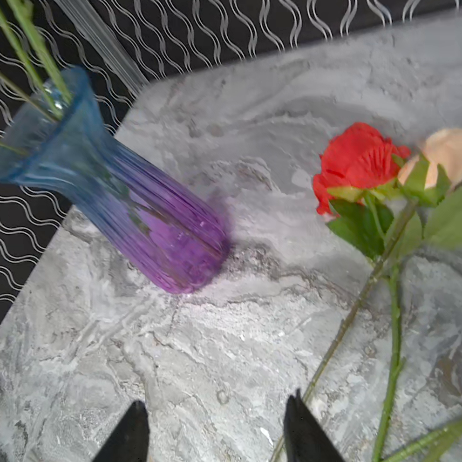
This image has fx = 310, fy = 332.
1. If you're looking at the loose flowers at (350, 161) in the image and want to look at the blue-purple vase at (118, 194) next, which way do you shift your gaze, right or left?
left
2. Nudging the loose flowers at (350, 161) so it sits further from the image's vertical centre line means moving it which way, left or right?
right
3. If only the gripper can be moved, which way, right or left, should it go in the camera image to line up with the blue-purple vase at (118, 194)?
left
